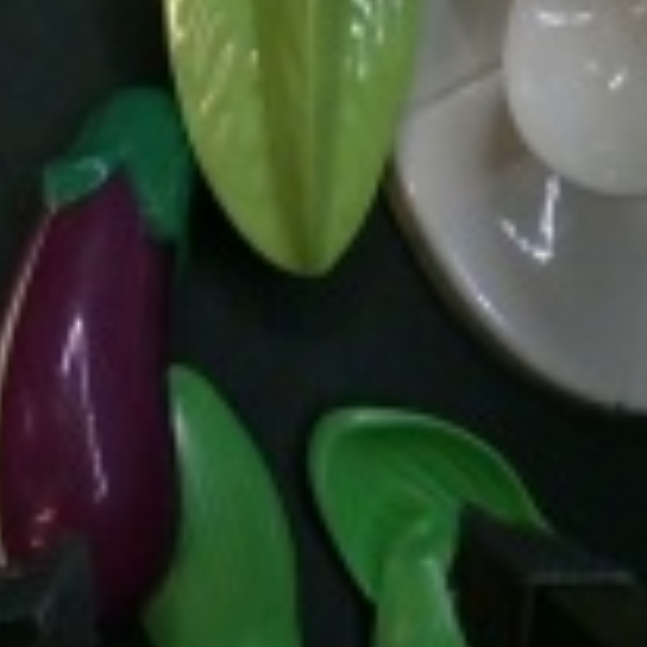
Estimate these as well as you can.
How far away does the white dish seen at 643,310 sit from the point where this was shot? 22.5 cm
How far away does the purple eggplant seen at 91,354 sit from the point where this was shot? 17.4 cm
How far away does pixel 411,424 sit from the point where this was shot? 21.0 cm
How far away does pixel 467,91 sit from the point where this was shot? 21.3 cm
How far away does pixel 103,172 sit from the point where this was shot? 18.0 cm
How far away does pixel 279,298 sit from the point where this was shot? 21.5 cm
